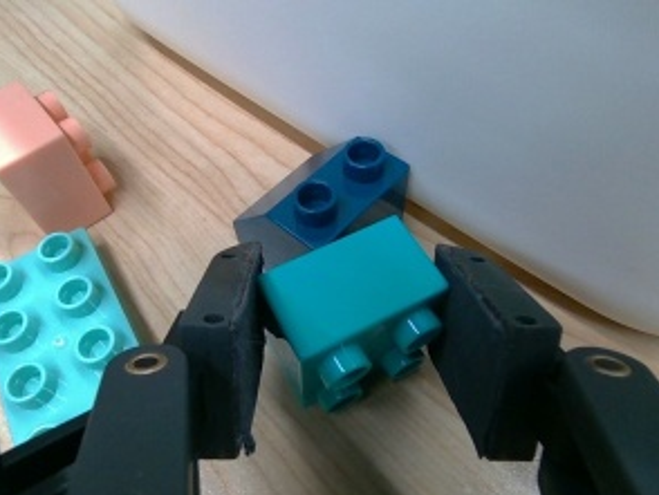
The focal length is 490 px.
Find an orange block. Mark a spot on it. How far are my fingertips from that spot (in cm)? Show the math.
Where the fingertips would meet: at (346, 305), depth ≈ 11.2 cm
Orange block: at (30, 139), depth ≈ 12.1 cm
Forward = object depth - fingertip depth = 12.1 - 11.2 = 0.9 cm
Right of the fingertips ≈ -7.8 cm
Down from the fingertips ≈ -4.1 cm
Straight-line distance = √(forward² + right² + down²) = √(0.9² + (-7.8)² + (-4.1)²) = 8.9 cm
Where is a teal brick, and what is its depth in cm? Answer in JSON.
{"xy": [57, 328], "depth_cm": 11.6}
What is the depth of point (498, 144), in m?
0.092
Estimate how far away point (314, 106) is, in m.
0.129
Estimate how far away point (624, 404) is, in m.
0.061
